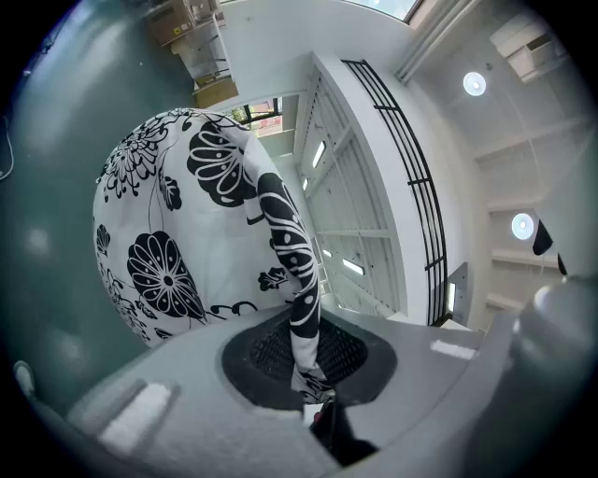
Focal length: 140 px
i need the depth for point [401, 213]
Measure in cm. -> ~172.1cm
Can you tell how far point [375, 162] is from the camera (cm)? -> ~172.0cm
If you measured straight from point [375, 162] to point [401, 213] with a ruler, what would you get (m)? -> ~0.800m
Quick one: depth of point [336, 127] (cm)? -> ~279.8cm
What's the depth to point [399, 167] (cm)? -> ~170.3cm
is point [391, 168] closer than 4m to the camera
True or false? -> true
